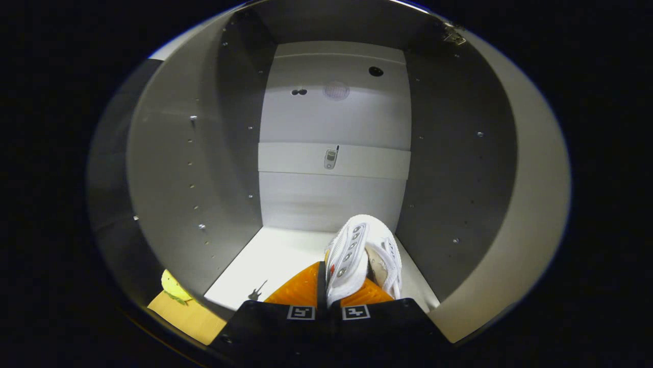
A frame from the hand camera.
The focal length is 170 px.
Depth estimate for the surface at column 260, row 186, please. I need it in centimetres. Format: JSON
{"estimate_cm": 37}
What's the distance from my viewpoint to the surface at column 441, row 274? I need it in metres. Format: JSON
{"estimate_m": 0.17}
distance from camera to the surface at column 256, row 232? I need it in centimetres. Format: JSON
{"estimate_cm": 36}
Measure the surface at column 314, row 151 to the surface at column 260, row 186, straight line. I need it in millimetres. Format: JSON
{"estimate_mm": 158}
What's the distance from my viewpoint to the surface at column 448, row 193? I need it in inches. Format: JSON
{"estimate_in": 8}
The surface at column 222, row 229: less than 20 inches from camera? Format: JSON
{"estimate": true}
